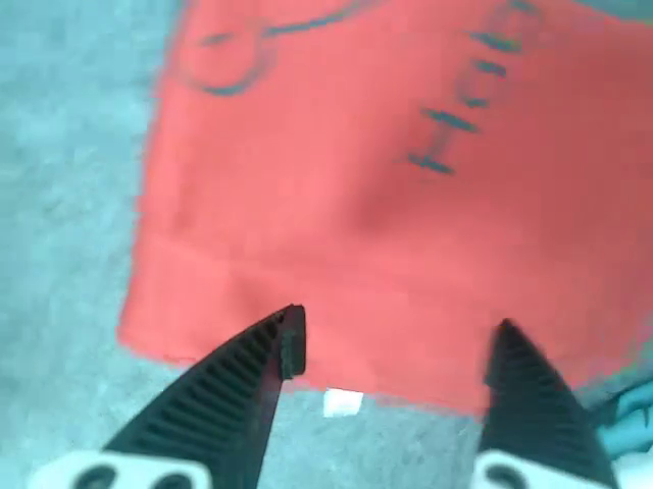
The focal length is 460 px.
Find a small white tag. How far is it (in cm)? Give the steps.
Location: (343, 404)
Opposite edges: (324, 402), (361, 405)
Apparent span = sqrt((361 - 324)^2 + (405 - 402)^2) = 37 px
Physical span: about 1.6 cm
Distance from the camera = focal length * physical span / apparent span = 460 * 1.6 / 37 = 19.9 cm
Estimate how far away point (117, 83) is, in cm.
14.8
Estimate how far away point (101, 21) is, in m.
0.141
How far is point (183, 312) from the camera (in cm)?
18.6
